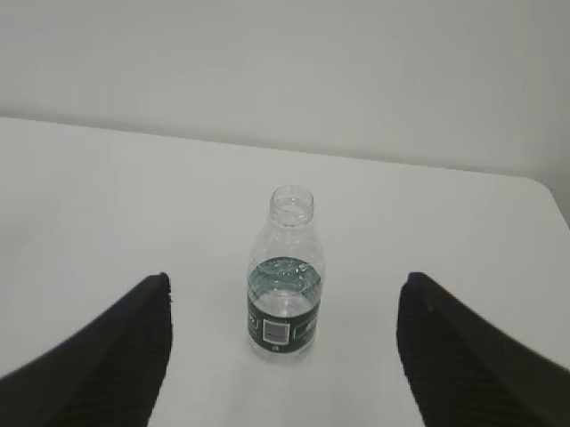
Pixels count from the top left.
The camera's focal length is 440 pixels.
The left-right offset of the bottle with respect to the end effector is 0.4 centimeters to the right.
The forward offset of the bottle from the gripper's fingertips along the tool axis is 16.4 centimeters.
